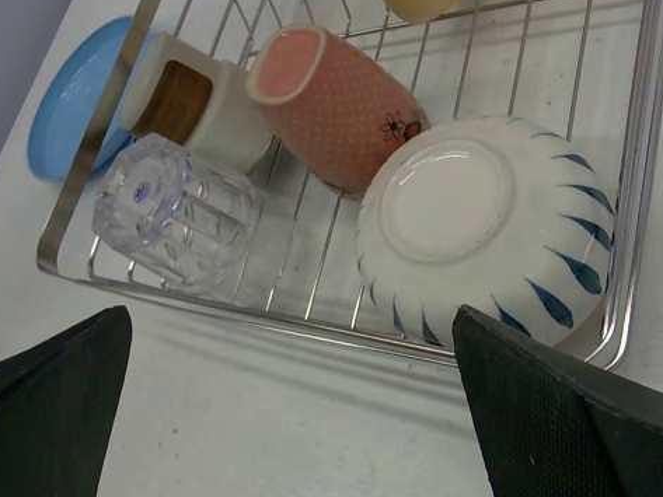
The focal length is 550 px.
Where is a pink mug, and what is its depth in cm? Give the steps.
Position in the image: (339, 111)
Endpoints: (286, 145), (371, 60)
Size in the image = √((371 - 286)² + (145 - 60)²) = 120 px
Physical size ≈ 5.6 cm
Distance = focal length · physical size / size in the image = 550 · 5.6 / 120 = 25.7 cm
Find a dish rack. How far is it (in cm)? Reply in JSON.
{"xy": [559, 37], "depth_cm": 30.3}
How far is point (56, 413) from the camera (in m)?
0.103
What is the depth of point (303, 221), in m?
0.360
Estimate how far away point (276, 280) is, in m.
0.353
